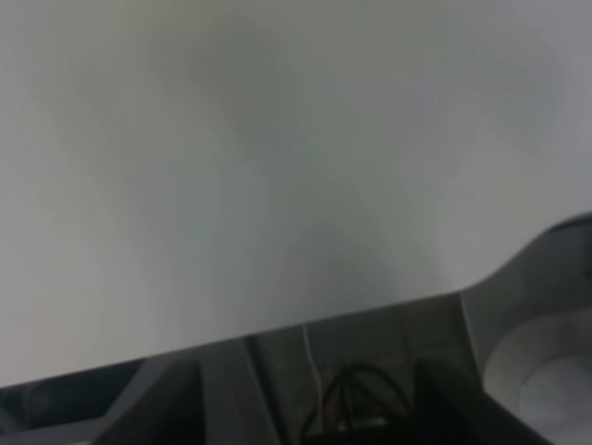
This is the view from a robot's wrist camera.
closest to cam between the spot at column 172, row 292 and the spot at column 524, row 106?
spot at column 524, row 106
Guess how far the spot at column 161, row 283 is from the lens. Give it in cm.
33.6
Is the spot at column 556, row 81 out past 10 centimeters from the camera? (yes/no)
yes
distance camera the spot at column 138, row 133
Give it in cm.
30.5
